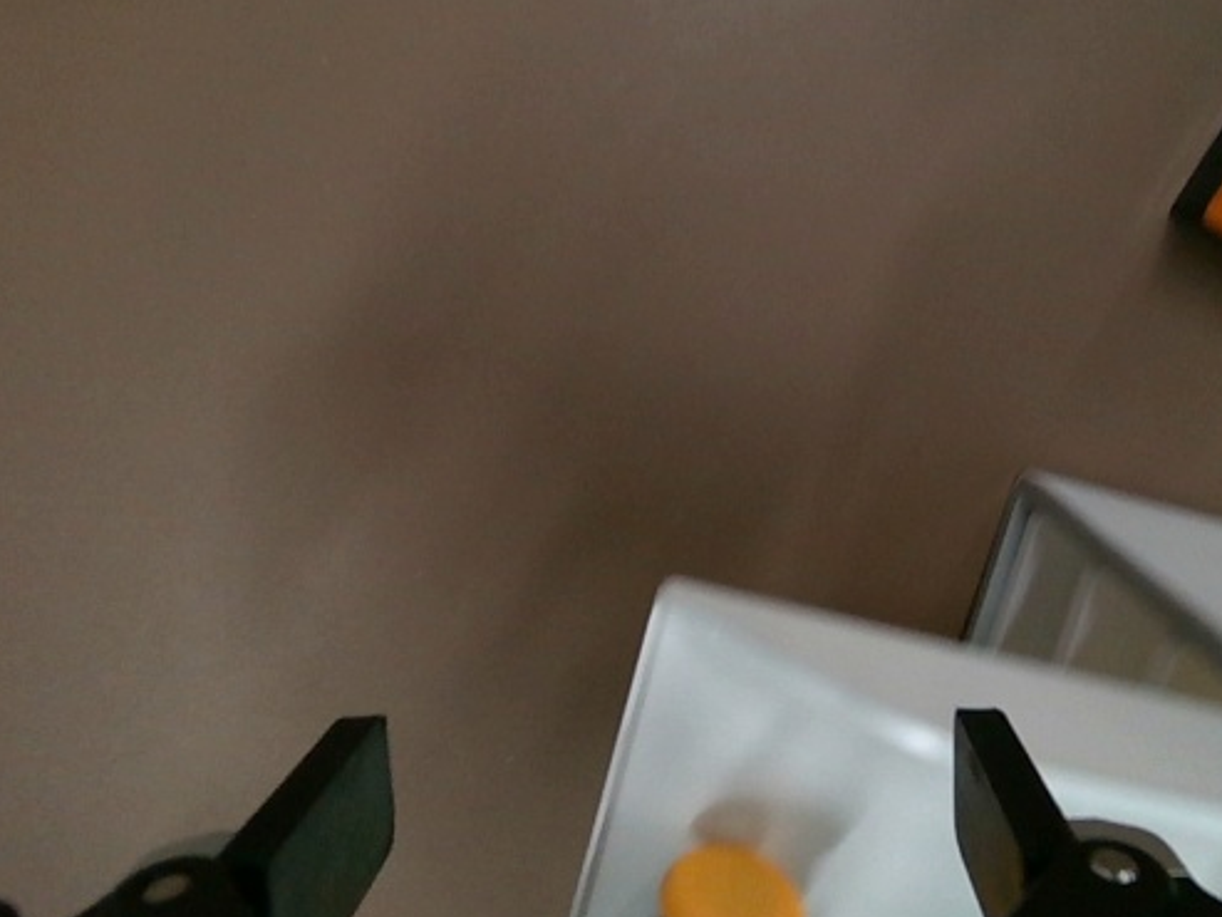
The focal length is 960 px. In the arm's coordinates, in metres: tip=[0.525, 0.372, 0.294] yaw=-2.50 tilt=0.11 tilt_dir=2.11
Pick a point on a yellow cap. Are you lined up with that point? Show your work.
Yellow cap: pixel (732, 910)
Spot straight below the gripper: (714, 366)
Offset right in the image ≈ 0.009 m
Offset up in the image ≈ -0.087 m
Image right, in the arm's axes = (cos(yaw), sin(yaw)) = (cos(-2.50), sin(-2.50)) = (-0.801, -0.598)
Image up, in the arm's axes = (-sin(yaw), cos(yaw)) = (0.598, -0.801)
Move = offset right * image right + offset up * image up = 0.009 * (-0.801, -0.598) + (-0.087) * (0.598, -0.801) = (-0.059, 0.064) m
Goal = tip + move = (0.525, 0.372) + (-0.059, 0.064) = (0.466, 0.436) m
Distance to move = sqrt((-0.059)^2 + 0.064^2) = 0.087 m
Lined up (within 0.02 m)? 0.087 >= 0.02, so no
